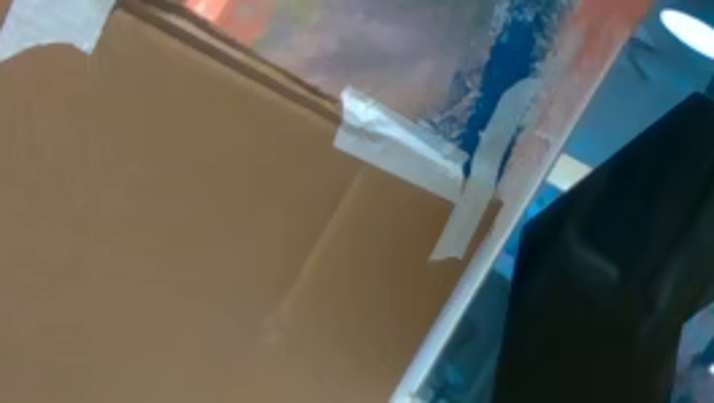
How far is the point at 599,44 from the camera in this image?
892 millimetres

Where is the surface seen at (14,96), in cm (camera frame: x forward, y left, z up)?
(51.8, 17.3, 5.3)

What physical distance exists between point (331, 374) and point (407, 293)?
0.10 m

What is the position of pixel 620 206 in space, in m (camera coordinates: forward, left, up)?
(0.887, -0.273, -0.004)

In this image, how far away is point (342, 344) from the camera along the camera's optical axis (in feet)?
2.68

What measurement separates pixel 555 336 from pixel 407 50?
0.35 metres

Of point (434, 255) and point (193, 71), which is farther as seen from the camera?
point (434, 255)

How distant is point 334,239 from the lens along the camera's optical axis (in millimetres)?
747

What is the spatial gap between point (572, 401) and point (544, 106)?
0.981 feet

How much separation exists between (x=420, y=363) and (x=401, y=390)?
0.112 feet

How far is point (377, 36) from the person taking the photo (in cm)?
67.8

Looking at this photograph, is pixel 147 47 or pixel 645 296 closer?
pixel 147 47

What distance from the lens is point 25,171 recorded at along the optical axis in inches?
21.27

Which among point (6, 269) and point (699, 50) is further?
point (699, 50)

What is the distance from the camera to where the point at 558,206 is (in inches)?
36.49

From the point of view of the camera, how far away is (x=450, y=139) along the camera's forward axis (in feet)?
2.61

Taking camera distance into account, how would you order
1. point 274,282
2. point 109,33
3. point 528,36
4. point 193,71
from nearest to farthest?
1. point 109,33
2. point 193,71
3. point 274,282
4. point 528,36

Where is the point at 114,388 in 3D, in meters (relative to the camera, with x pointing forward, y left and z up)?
(0.657, 0.164, -0.132)

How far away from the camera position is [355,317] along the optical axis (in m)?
0.81

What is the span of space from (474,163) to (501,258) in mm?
150

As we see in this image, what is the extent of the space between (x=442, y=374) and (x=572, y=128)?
0.979ft

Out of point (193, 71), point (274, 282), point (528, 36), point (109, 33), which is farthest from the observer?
point (528, 36)

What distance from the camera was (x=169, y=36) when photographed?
56.2cm
